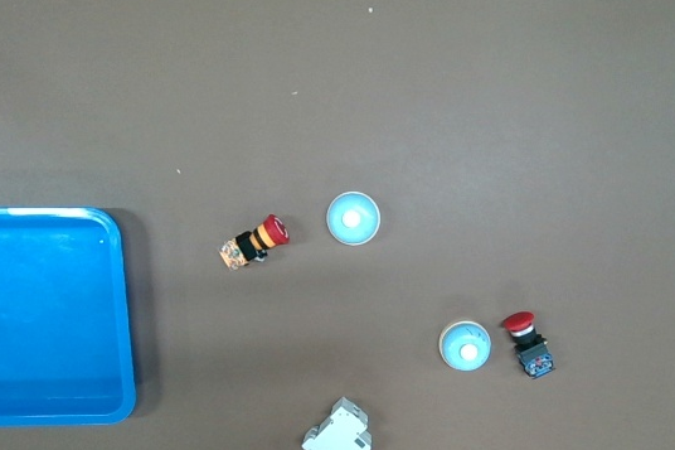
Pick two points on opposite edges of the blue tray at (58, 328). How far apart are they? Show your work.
Physical span: about 25.9 cm
Opposite edges: (61, 208), (61, 424)
Span in the image = 424 - 208 = 216 px
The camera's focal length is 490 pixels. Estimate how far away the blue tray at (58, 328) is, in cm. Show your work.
Distance from the camera = focal length * physical span / span in the image = 490 * 25.9 / 216 = 58.8 cm
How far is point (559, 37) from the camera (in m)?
0.567
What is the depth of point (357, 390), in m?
0.628
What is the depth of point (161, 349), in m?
0.613
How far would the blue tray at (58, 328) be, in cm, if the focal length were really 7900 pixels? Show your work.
Distance from the camera = focal length * physical span / span in the image = 7900 * 25.9 / 216 = 947.3 cm
